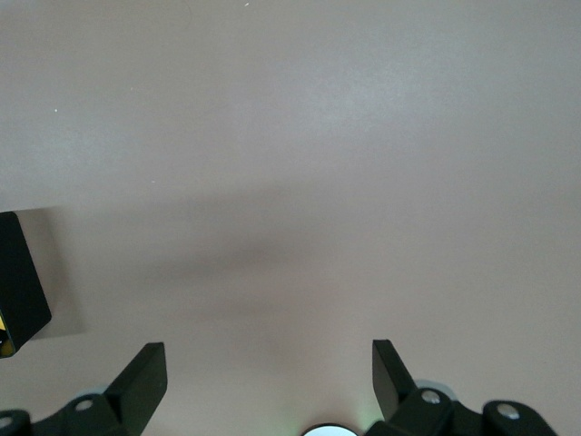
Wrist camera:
(1) Of point 501,83 and point 486,385, is the latter farther from the camera? Return a boolean.
Solution: true
(2) Which is the closer of the two, point 410,282 or point 451,65?
Solution: The closer one is point 451,65.
(3) Depth reading at point 373,94? Use centimetres.
Solution: 56.1 centimeters.
